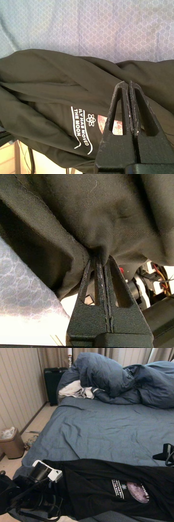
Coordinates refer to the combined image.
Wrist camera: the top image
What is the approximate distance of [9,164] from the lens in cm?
145.2

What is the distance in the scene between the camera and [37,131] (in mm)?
296

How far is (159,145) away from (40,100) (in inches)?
11.11

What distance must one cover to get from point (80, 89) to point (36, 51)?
0.123 metres

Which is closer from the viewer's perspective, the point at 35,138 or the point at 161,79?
the point at 161,79

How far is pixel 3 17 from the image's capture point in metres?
0.389

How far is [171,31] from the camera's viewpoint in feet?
0.617

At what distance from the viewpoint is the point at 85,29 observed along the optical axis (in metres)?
0.267

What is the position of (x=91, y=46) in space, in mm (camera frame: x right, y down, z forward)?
(9, -67, 262)

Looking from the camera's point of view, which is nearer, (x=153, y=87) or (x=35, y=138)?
(x=153, y=87)

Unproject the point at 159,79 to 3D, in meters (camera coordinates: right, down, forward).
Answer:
(0.089, -0.010, 0.180)

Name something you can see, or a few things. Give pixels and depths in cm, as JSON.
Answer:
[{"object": "shirt", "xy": [43, 79], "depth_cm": 31.5}]

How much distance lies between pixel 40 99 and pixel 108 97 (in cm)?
15.6

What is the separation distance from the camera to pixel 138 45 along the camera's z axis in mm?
216

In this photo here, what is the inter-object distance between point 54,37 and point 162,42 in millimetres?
201

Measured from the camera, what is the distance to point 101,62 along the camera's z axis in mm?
234

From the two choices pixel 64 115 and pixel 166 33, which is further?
pixel 64 115

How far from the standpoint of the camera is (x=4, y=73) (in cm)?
38.5
